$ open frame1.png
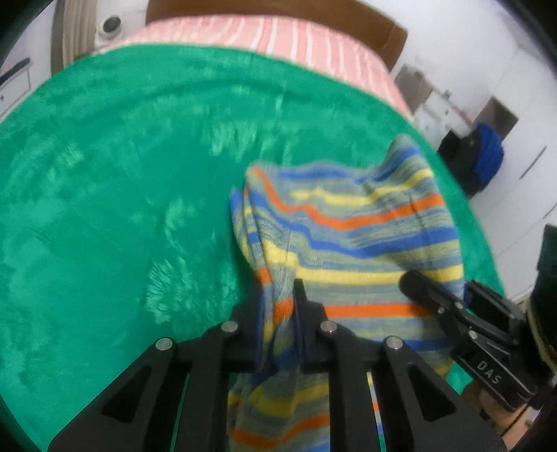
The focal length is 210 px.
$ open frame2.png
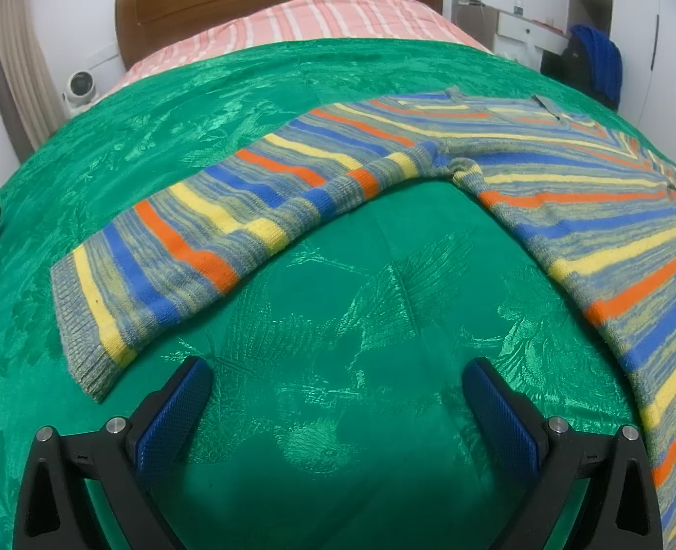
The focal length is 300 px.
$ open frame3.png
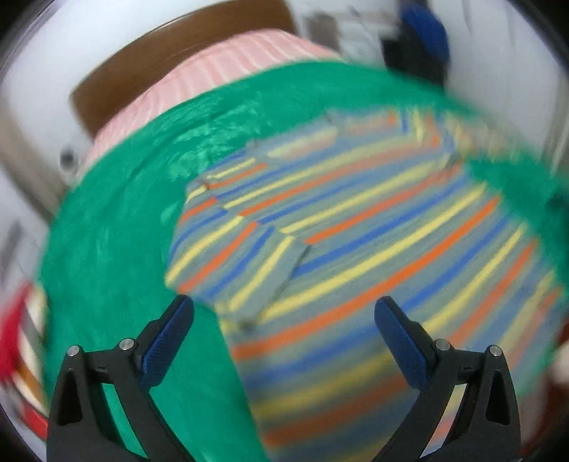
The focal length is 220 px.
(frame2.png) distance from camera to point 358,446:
8 cm.
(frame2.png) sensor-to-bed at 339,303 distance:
11 cm.
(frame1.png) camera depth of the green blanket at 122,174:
18 cm.
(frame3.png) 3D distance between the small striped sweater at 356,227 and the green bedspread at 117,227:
40 cm.
